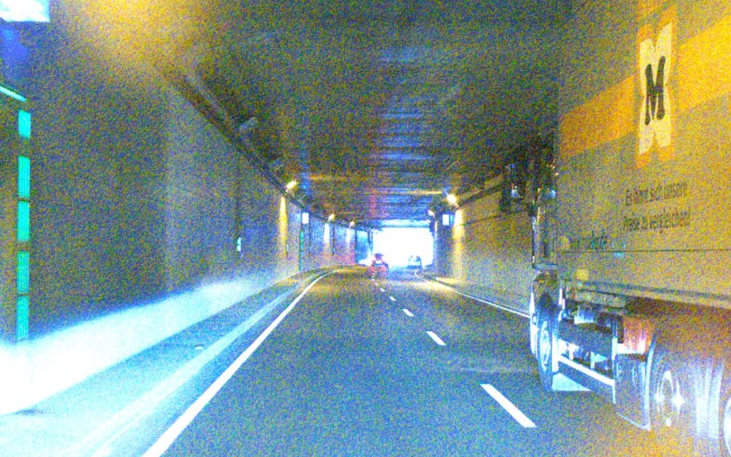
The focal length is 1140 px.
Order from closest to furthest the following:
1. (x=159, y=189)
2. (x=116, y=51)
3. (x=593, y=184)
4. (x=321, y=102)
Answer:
(x=593, y=184) < (x=116, y=51) < (x=159, y=189) < (x=321, y=102)

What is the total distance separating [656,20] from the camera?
874cm

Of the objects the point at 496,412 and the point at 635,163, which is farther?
the point at 496,412

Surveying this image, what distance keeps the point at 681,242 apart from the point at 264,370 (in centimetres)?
750

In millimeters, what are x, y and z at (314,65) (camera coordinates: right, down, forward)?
(-896, -2737, 20198)

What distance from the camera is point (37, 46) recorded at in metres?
9.15

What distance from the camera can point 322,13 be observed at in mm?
15804

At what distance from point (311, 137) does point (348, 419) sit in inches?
907

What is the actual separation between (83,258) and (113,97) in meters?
2.14

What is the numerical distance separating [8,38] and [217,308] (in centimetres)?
1506

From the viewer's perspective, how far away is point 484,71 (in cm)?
2066

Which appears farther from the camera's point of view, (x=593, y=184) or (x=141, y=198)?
(x=141, y=198)

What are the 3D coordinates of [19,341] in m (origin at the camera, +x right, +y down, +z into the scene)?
(-2.88, 0.89, 9.51)

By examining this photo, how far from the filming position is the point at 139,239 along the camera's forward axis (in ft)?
47.4

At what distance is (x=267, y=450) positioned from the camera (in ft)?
28.4

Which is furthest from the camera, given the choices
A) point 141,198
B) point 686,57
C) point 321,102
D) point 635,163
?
point 321,102

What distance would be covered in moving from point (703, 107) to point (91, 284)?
21.7ft

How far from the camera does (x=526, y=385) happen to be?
43.7 feet

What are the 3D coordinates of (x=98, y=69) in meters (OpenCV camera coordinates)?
(-2.79, -1.58, 11.97)

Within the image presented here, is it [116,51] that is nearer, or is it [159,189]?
[116,51]

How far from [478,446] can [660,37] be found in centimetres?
333

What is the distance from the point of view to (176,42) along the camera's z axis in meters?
16.2

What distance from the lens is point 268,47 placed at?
60.1 ft
